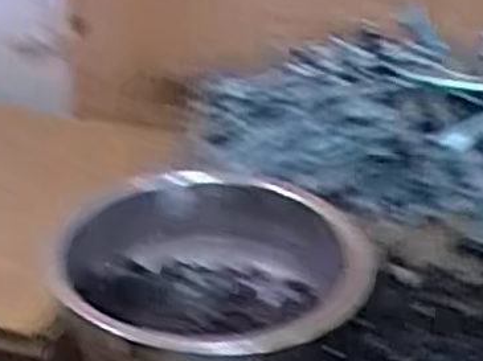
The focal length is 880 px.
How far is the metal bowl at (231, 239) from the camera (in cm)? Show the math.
Edge pixels: (55, 245), (374, 283)
True size: about 17.8 cm
Apparent size = sqrt((374 - 55)^2 + (283 - 245)^2) = 321 px
Distance = focal length * true size / apparent size = 880 * 17.8 / 321 = 48.8 cm
